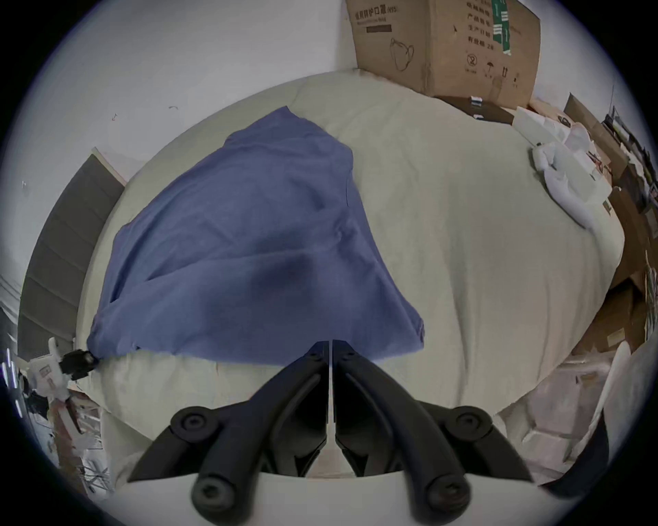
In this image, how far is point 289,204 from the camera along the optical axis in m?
0.21

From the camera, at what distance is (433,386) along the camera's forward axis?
120 mm

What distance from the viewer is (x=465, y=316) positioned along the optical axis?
13.7 cm

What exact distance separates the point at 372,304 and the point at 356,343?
0.03 meters

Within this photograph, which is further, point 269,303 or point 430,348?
point 269,303

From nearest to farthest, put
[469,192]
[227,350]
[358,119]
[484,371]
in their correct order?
1. [484,371]
2. [227,350]
3. [469,192]
4. [358,119]

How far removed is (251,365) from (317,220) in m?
0.15

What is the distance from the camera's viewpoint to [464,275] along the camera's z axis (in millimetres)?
152

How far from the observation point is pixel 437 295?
0.493 ft

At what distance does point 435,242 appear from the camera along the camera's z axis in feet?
0.56

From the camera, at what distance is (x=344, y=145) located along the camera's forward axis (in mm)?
258

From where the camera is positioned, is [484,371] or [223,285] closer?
[484,371]

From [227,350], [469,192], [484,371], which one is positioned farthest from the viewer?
[469,192]

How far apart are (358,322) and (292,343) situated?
0.06 metres

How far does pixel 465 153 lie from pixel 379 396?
0.34 m

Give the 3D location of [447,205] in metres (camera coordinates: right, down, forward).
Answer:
(0.133, -0.065, 0.187)

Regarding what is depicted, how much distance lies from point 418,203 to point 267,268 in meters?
0.17

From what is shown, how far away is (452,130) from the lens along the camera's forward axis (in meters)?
0.26

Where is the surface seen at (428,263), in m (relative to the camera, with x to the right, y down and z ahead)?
(0.091, 0.000, 0.164)

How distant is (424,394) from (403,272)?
107 mm

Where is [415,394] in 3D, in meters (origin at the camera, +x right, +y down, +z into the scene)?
(0.068, 0.103, 0.121)

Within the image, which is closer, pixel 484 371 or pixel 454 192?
pixel 484 371

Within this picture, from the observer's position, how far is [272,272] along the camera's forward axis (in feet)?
0.57
